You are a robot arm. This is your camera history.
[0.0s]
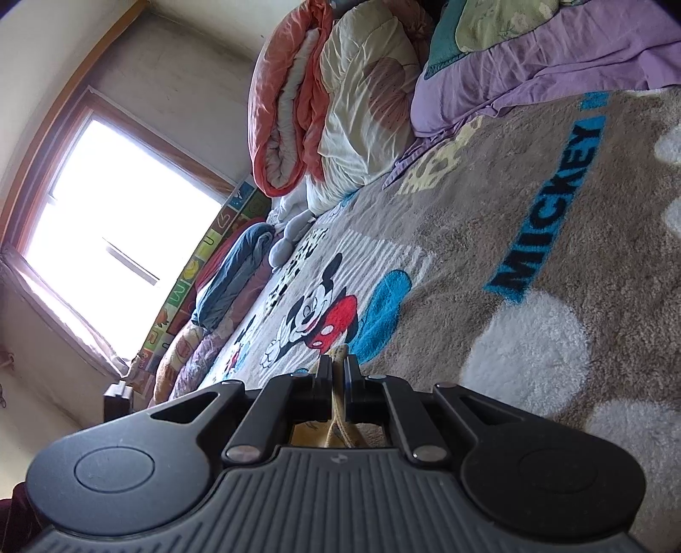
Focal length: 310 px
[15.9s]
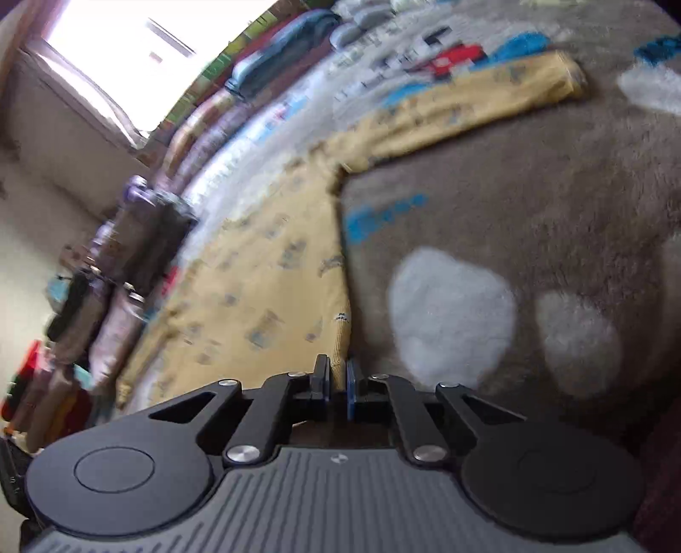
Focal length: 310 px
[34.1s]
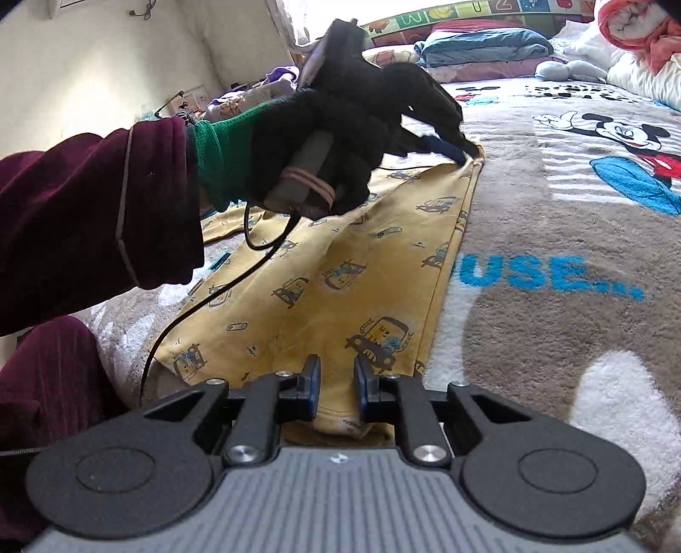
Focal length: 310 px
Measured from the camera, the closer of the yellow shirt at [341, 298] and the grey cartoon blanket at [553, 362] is the grey cartoon blanket.
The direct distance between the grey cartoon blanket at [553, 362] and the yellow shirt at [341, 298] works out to 0.132 metres.
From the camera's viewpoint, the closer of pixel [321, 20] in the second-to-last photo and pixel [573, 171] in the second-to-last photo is pixel [573, 171] in the second-to-last photo.
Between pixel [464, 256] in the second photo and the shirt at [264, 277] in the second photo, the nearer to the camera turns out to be pixel [464, 256] in the second photo.
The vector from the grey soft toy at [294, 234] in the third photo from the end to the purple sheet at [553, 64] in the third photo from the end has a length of 0.987 metres.
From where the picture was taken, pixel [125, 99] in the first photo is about 1.441 metres away.
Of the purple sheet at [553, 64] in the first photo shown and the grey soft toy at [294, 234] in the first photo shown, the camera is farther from the grey soft toy.
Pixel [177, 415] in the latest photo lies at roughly 0.070 metres from the camera.
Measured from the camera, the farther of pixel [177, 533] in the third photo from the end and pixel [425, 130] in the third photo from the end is pixel [425, 130] in the third photo from the end.
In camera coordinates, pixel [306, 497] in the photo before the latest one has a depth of 0.044 metres.
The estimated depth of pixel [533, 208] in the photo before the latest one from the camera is 0.136 metres.
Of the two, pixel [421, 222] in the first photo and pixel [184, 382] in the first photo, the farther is pixel [184, 382] in the first photo.
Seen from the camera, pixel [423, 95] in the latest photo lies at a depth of 0.208 metres.
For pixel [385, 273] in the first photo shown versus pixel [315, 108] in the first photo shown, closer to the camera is pixel [385, 273] in the first photo shown.
